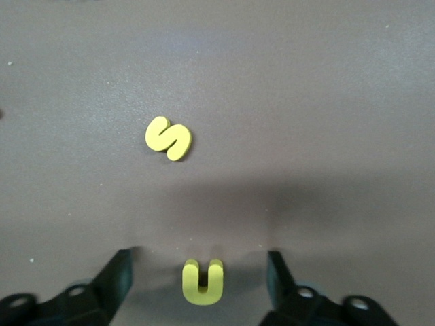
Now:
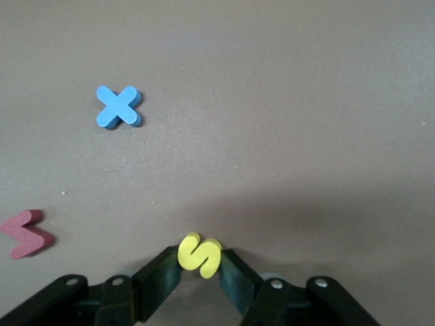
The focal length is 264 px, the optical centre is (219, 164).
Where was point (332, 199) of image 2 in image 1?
[290, 93]
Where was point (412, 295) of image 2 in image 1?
[353, 190]
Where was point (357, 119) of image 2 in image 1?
[325, 15]
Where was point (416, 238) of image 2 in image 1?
[364, 137]
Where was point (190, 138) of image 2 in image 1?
[152, 18]
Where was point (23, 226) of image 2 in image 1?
out of view
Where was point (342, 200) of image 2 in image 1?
[299, 95]
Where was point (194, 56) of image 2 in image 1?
out of view
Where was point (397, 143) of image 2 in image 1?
[359, 44]
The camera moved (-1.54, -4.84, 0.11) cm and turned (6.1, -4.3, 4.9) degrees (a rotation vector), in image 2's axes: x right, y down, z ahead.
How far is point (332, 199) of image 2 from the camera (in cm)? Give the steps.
In image 1: (290, 93)
Lens distortion: small
Corrected for the turn = (290, 93) rotated by (-6.1, 4.3, -4.9) degrees = (305, 115)
Parallax in y = 115 - 199 = -84 px
Pixels from centre = 115 - 164 = -49 px
Depth = (focal length * move down - pixels from centre * move ahead) / parallax = (264 * (-4.84) - (-49) * 0.11) / (-84) = (-1277.76 - (-5.39)) / (-84) = -1272.37 / (-84) = 15.1 cm
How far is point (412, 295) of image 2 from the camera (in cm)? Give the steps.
In image 1: (353, 190)
Lens distortion: small
Corrected for the turn = (353, 190) rotated by (-6.1, 4.3, -4.9) degrees = (384, 207)
Parallax in y = 207 - 295 = -88 px
Pixels from centre = 207 - 164 = 43 px
Depth = (focal length * move down - pixels from centre * move ahead) / parallax = (264 * (-4.84) - 43 * 0.11) / (-88) = (-1277.76 - 4.73) / (-88) = -1282.49 / (-88) = 14.6 cm
